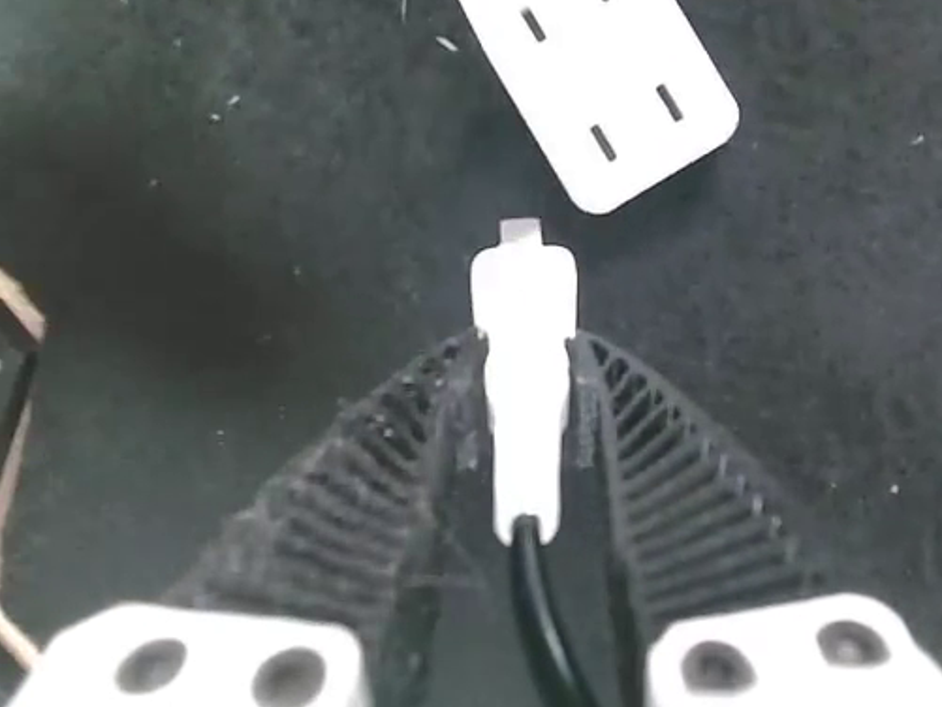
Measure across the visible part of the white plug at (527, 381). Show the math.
True size ≈ 1.2 cm
Endpoints: (486, 381), (568, 381)
Size in pixels = 568 − 486 = 82 px
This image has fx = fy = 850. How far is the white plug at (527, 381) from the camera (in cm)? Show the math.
Distance from the camera = focal length × true size / size in pixels = 850 × 1.2 / 82 = 12.4 cm
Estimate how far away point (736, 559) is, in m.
0.086
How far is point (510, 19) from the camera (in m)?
0.136
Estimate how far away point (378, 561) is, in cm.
8.5
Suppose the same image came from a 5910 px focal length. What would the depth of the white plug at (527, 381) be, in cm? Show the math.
Distance from the camera = focal length × true size / size in pixels = 5910 × 1.2 / 82 = 86.5 cm
